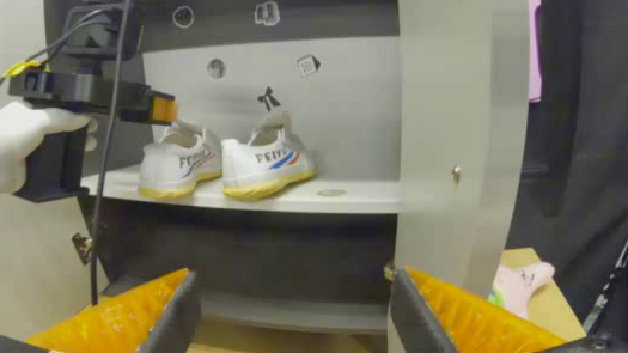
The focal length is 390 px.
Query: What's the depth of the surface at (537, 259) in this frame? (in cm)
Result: Roughly 79.8cm.
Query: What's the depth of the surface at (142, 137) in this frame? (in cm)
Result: Roughly 69.2cm.
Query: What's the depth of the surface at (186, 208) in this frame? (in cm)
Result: Roughly 77.1cm.
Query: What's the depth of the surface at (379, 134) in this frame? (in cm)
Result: Roughly 67.9cm.
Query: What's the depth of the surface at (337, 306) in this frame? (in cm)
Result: Roughly 51.3cm.
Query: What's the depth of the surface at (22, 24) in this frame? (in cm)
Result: Roughly 34.3cm.
